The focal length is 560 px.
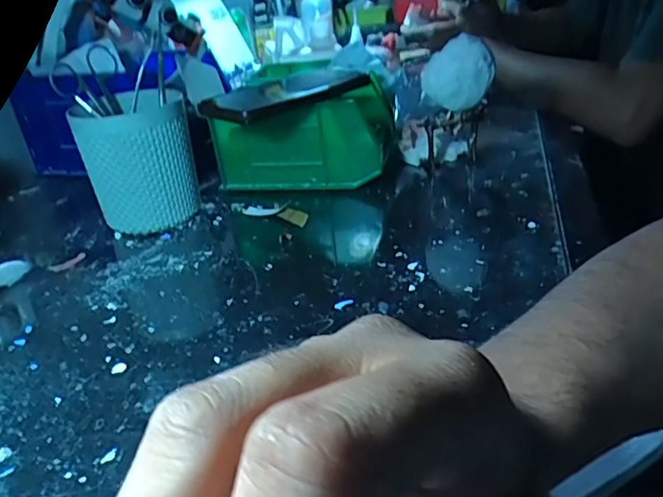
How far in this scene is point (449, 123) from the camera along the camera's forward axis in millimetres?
534

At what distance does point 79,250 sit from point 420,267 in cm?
29.3

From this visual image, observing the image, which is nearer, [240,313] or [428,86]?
[240,313]

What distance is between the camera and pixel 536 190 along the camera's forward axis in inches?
19.64

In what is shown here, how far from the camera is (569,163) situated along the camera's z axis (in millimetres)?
556

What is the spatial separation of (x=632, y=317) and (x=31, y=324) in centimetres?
37.3

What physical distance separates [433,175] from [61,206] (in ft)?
1.267

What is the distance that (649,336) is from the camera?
226 millimetres

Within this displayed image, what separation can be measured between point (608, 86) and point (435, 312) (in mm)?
472

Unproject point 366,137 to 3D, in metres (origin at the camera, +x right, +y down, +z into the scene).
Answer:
(0.032, -0.102, 0.514)

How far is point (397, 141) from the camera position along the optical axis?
1.956 ft

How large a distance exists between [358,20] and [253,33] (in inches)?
8.70

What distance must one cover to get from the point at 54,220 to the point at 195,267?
20.2 cm

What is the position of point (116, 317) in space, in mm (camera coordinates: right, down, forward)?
(-149, 48, 390)

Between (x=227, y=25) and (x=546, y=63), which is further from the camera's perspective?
(x=227, y=25)

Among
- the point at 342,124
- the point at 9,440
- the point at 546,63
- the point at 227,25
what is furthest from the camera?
the point at 227,25

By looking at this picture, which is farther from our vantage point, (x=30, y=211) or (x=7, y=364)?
(x=30, y=211)

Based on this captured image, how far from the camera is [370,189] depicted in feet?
1.757

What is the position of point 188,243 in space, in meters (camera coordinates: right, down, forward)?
(-0.121, -0.004, 0.476)

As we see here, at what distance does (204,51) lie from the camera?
2.118 feet

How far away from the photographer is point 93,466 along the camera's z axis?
0.278 metres

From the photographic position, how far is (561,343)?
21.2 centimetres

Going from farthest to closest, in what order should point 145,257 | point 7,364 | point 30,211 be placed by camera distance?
point 30,211, point 145,257, point 7,364
